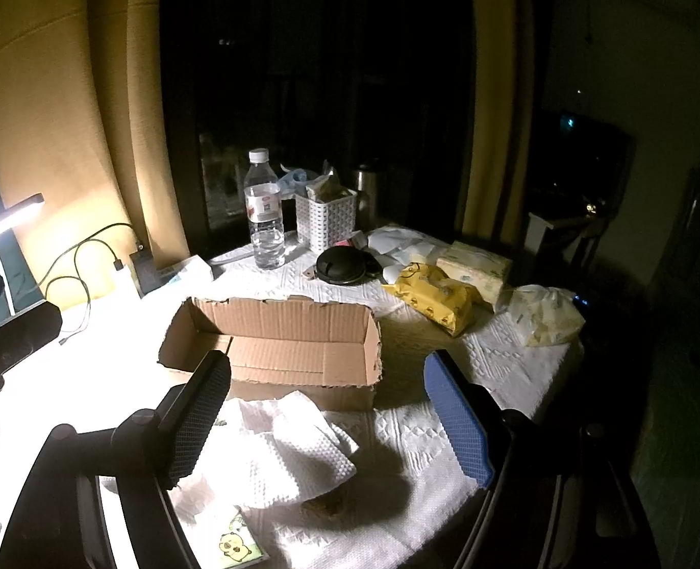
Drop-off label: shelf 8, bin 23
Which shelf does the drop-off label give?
Shelf 8
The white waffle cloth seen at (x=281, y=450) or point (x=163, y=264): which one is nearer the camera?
The white waffle cloth seen at (x=281, y=450)
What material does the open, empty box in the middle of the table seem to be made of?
Cardboard
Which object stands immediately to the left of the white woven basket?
It is a clear plastic bottle with a white cap.
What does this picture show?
A gripper's two jaws reach toward a cluttered, cloth-covered table by a dark window, lit by a bright lamp on the left.
